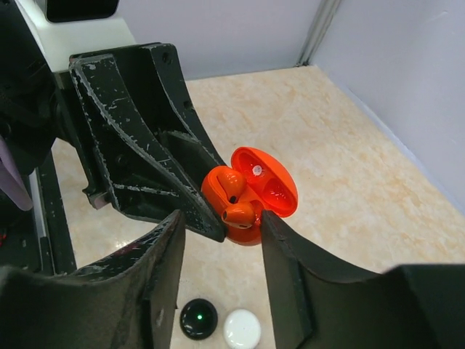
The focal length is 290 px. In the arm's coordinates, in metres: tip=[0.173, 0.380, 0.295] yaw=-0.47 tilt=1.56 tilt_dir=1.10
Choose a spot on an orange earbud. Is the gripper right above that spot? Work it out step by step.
Orange earbud: at (237, 214)
Where the gripper would land: (223, 220)
Offset right in the image ≈ 0.007 m
Offset up in the image ≈ 0.000 m
Image right, in the arm's axes = (cos(yaw), sin(yaw)) = (cos(-0.47), sin(-0.47)) = (0.892, -0.453)
Image up, in the arm's axes = (-sin(yaw), cos(yaw)) = (0.453, 0.892)
Move = offset right × image right + offset up × image up = 0.007 × (0.892, -0.453) + 0.000 × (0.453, 0.892) = (0.006, -0.003) m
Target = tip + move = (0.173, 0.380) + (0.006, -0.003) = (0.179, 0.377) m
Distance to move = √(0.006² + (-0.003)²) = 0.007 m
Lined up (within 0.02 m)? 0.007 < 0.02, so yes
